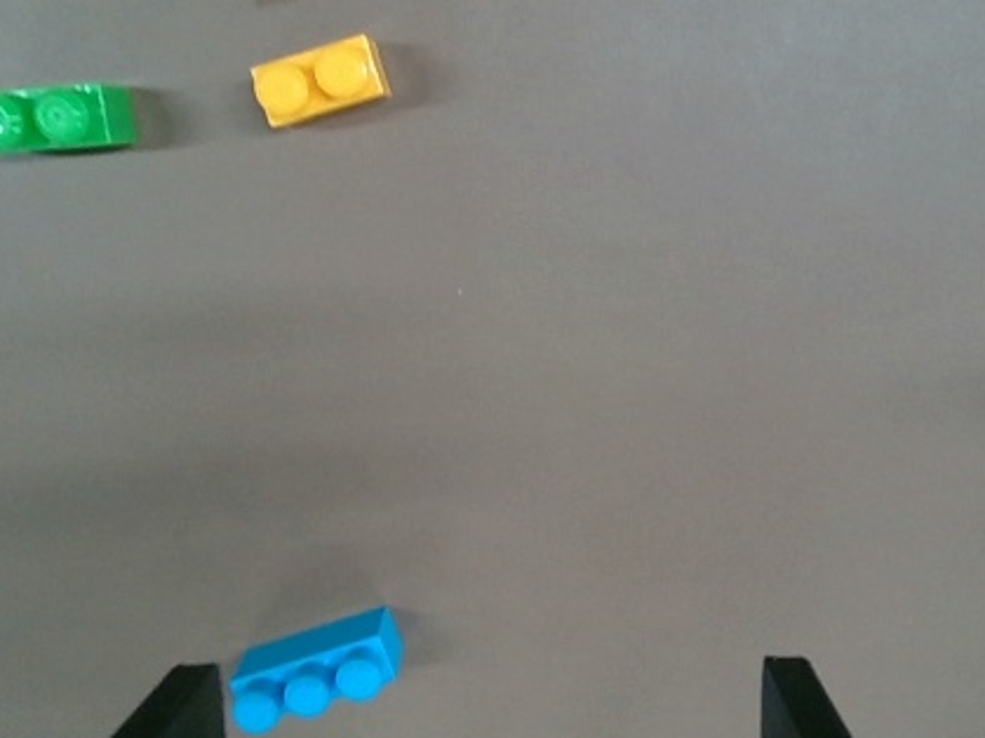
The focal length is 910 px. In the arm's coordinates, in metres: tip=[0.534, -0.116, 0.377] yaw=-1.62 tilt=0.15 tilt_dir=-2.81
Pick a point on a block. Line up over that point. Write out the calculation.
Block: at (346, 656)
Where the gripper would land: (502, 294)
Gap right in the image ≈ -0.099 m
Gap up in the image ≈ -0.207 m
Image right, in the arm's axes = (cos(yaw), sin(yaw)) = (cos(-1.62), sin(-1.62)) = (-0.049, -0.999)
Image up, in the arm's axes = (-sin(yaw), cos(yaw)) = (0.999, -0.049)
Move = gap right × image right + gap up × image up = -0.099 × (-0.049, -0.999) + (-0.207) × (0.999, -0.049) = (-0.202, 0.109) m
New position = tip + move = (0.534, -0.116) + (-0.202, 0.109) = (0.332, -0.007) m
Length of the move = √((-0.202)² + 0.109²) = 0.230 m
Lined up before the move (within 0.02 m)? 0.230 ≥ 0.02, so no
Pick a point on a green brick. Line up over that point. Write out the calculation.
Green brick: at (74, 116)
Where the gripper would land: (502, 294)
Gap right in the image ≈ -0.211 m
Gap up in the image ≈ 0.107 m
Image right, in the arm's axes = (cos(yaw), sin(yaw)) = (cos(-1.62), sin(-1.62)) = (-0.049, -0.999)
Image up, in the arm's axes = (-sin(yaw), cos(yaw)) = (0.999, -0.049)
Move = gap right × image right + gap up × image up = -0.211 × (-0.049, -0.999) + 0.107 × (0.999, -0.049) = (0.117, 0.206) m
New position = tip + move = (0.534, -0.116) + (0.117, 0.206) = (0.651, 0.090) m
Length of the move = √(0.117² + 0.206²) = 0.237 m
Lined up before the move (within 0.02 m)? 0.237 ≥ 0.02, so no
